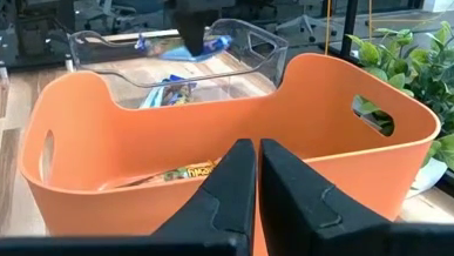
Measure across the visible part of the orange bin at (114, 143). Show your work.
Real span: about 26.8 cm
Edges: (19, 157), (437, 131)
Apparent span = sqrt((437 - 19)^2 + (157 - 131)^2) = 419 px
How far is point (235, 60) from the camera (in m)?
0.763
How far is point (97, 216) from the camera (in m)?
0.200
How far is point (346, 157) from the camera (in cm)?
22.8
